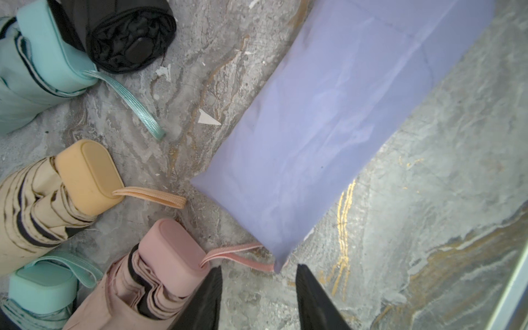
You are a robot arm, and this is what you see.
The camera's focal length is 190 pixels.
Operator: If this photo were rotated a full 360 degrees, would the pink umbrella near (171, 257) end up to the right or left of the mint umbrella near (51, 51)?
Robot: right
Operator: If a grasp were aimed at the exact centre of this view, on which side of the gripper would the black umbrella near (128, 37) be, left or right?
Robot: left
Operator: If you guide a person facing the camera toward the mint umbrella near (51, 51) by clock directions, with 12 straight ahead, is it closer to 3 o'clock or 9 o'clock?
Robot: 3 o'clock
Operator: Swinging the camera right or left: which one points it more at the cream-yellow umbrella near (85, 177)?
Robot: left
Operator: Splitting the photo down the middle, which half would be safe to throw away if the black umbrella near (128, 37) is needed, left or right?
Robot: right
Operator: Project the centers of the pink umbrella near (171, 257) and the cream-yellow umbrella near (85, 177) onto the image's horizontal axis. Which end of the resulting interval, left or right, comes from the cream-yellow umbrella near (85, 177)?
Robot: left
